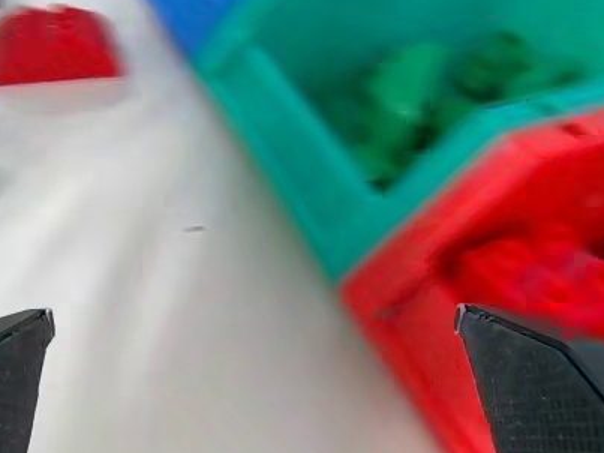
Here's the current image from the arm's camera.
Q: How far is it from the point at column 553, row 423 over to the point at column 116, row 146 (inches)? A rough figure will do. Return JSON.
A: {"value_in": 9}
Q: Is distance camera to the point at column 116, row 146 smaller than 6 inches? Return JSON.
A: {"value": false}
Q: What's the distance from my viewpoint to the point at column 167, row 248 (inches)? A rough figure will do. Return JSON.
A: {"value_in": 9}
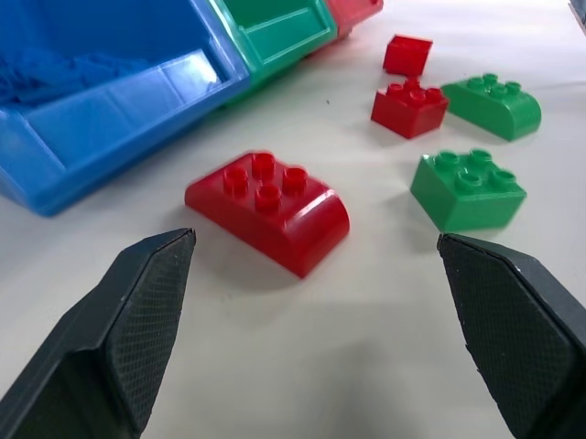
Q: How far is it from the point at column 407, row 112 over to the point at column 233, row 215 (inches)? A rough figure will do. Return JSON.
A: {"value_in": 5}
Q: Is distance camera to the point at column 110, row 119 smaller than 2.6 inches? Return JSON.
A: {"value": false}
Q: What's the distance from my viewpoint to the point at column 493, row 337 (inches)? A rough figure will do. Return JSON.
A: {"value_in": 3}
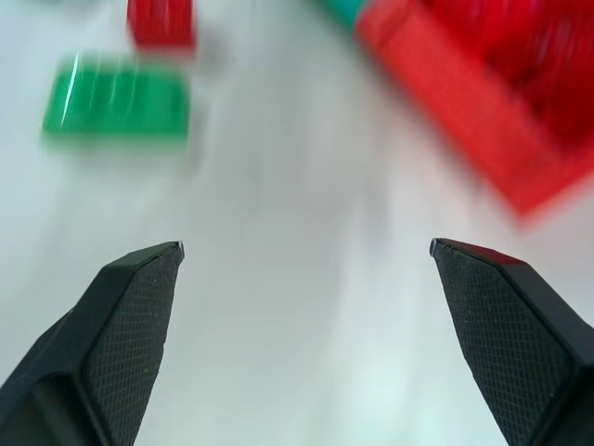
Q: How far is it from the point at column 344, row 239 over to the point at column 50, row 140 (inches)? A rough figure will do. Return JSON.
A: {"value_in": 6}
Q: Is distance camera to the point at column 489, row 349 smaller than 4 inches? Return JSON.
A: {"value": true}
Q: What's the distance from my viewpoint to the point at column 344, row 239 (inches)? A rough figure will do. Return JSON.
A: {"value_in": 7}
